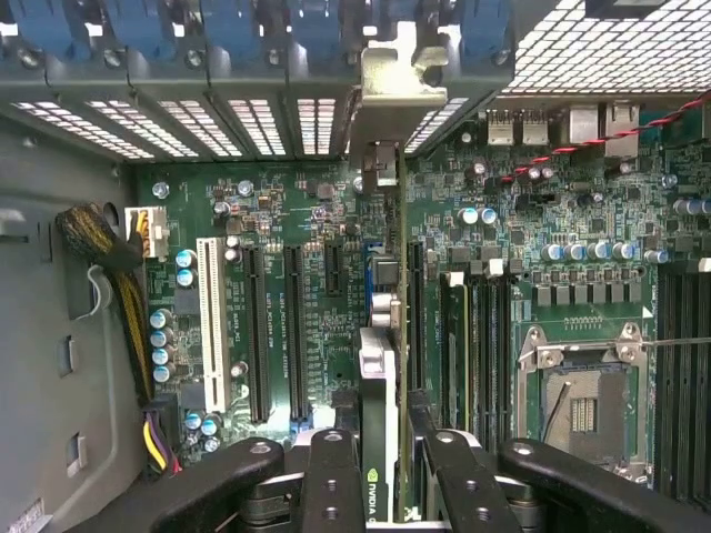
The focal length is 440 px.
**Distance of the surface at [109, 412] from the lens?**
About 0.193m

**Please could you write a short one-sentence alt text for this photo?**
A black gripper reaches into an open computer case above a green circuit board.

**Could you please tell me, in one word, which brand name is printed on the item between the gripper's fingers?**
NVIDIA

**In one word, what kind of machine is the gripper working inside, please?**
Computer

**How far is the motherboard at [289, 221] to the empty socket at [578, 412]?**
About 0.190m

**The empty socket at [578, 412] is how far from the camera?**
About 0.241m

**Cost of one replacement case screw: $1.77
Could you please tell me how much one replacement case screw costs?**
$1.77 per screw

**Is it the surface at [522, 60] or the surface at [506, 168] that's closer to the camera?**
The surface at [522, 60]

